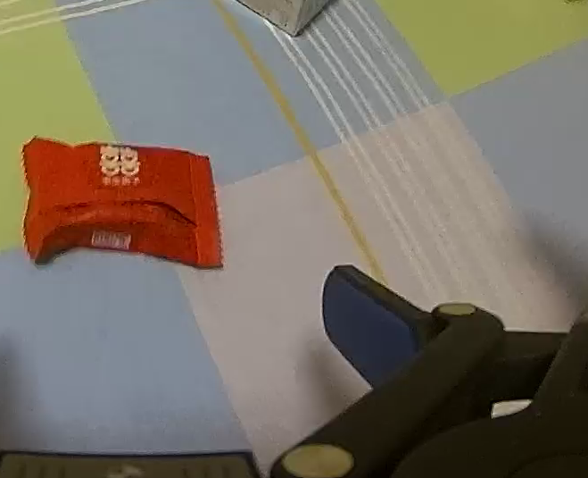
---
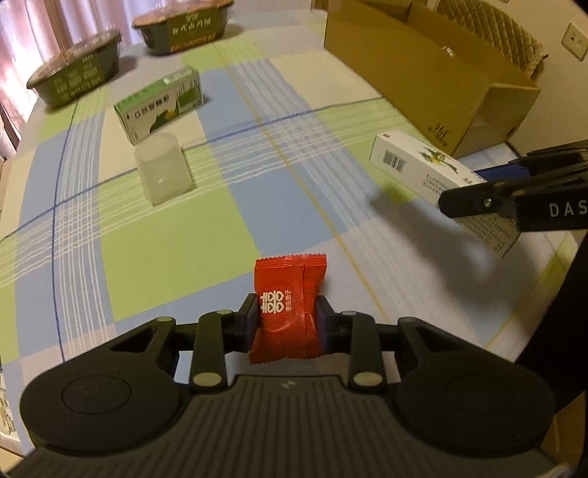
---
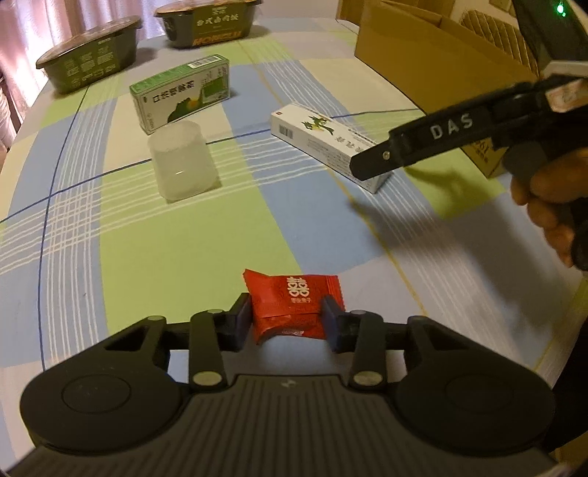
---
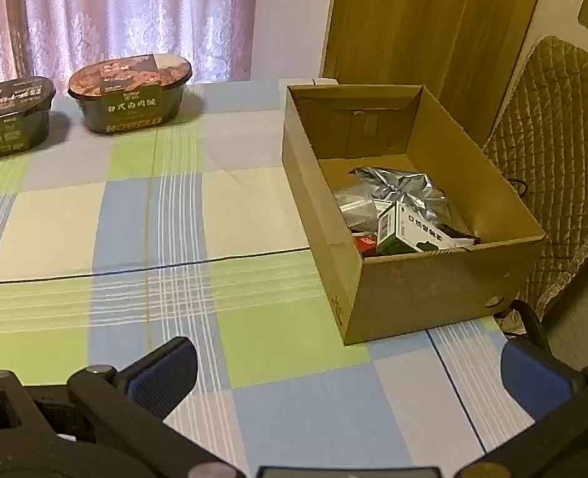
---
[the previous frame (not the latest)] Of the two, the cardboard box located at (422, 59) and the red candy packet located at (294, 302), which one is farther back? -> the cardboard box
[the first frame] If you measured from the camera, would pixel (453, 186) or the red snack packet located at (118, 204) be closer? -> the red snack packet located at (118, 204)
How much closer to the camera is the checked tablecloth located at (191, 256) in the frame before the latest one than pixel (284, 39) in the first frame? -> 96 millimeters
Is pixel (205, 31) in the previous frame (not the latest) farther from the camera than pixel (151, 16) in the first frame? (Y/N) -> Y
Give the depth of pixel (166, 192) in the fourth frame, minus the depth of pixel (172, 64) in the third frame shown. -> 279 millimeters
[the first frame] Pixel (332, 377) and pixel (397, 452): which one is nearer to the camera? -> pixel (397, 452)
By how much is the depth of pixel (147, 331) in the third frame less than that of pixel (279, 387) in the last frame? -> 363 millimeters
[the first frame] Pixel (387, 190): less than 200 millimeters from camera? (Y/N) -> N
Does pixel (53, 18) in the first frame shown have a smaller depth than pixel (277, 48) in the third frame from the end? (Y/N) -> Y
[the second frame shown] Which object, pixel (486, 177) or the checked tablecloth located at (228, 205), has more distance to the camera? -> the checked tablecloth located at (228, 205)
